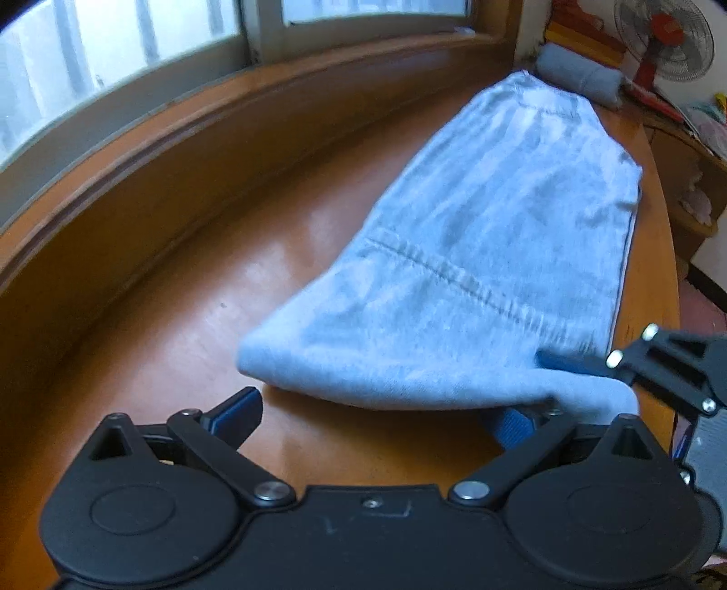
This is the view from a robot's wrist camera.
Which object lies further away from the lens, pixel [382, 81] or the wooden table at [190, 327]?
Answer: pixel [382, 81]
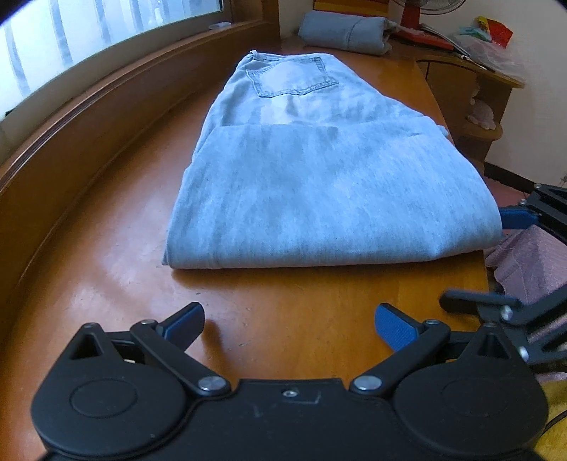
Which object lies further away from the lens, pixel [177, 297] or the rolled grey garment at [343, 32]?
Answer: rolled grey garment at [343, 32]
